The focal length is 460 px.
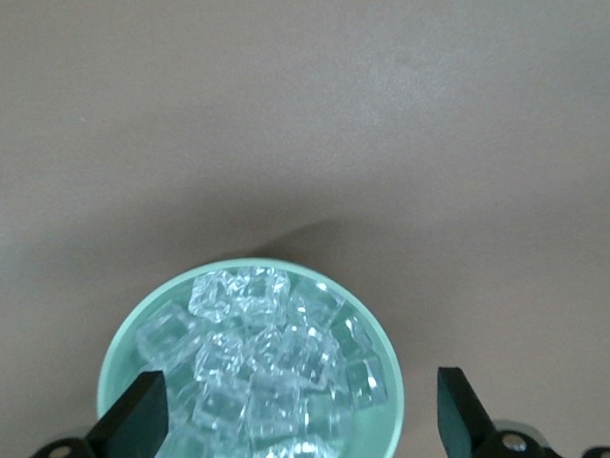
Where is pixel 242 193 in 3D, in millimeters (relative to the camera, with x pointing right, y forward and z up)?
(-32, 244, 19)

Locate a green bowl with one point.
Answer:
[382,428]

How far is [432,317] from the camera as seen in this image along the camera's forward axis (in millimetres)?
254

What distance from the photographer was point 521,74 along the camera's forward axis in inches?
9.12

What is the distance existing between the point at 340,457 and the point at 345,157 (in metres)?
0.150

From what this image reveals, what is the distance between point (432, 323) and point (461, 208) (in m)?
0.066

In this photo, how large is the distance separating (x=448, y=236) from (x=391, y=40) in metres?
0.108

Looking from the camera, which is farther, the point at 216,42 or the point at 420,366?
the point at 420,366

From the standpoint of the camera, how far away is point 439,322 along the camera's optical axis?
254mm

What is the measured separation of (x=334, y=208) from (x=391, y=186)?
0.032 m

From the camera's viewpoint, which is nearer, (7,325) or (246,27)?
(246,27)

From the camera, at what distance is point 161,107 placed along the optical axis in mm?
238

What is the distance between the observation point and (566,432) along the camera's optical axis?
0.868ft

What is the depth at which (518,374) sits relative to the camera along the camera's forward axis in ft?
0.849

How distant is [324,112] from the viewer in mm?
237

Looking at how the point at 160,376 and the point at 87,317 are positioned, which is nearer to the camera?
the point at 160,376

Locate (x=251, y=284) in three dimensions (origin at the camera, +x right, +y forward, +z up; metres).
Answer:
(-0.024, 0.213, -0.025)

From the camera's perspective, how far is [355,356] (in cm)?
21.5
